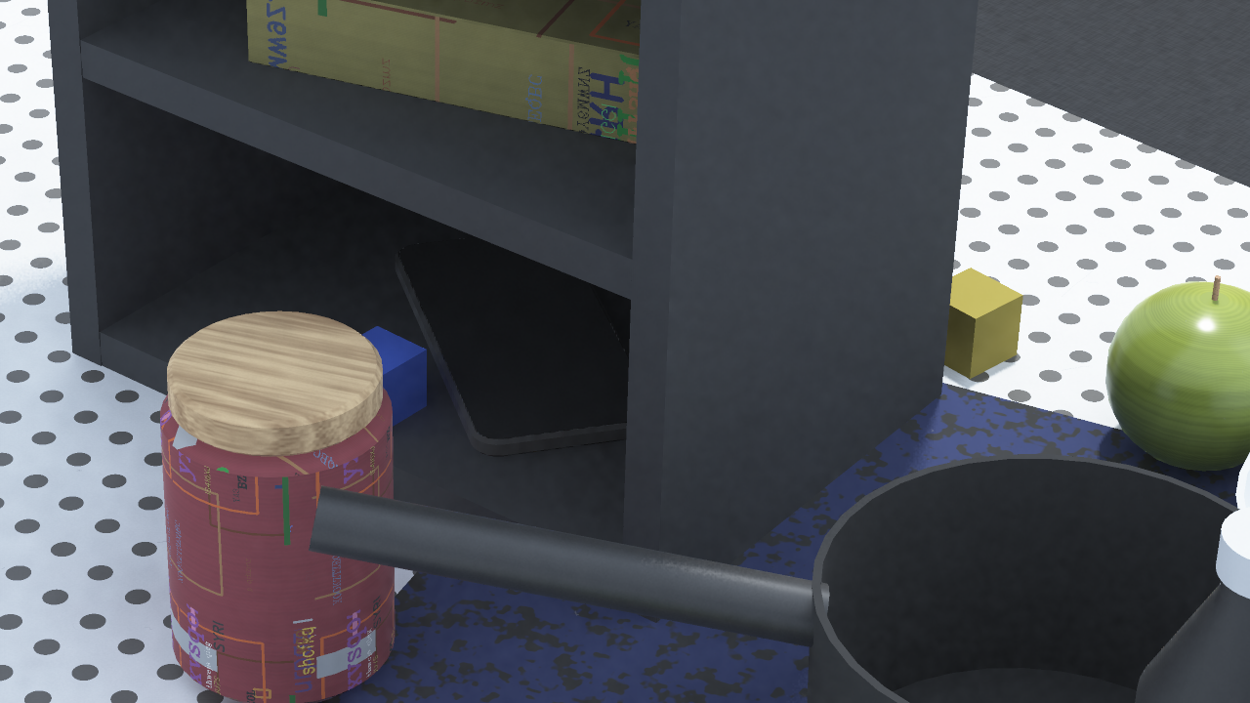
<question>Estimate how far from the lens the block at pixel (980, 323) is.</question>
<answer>About 1.38 m</answer>
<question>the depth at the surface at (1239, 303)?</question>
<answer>About 1.31 m</answer>
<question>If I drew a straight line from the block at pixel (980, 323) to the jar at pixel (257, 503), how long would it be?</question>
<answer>About 0.37 m</answer>
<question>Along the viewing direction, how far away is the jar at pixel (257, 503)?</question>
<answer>About 1.14 m</answer>
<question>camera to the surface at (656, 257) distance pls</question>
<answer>About 1.16 m</answer>
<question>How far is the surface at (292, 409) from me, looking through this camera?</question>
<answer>About 1.13 m</answer>
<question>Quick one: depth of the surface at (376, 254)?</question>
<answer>About 1.43 m</answer>
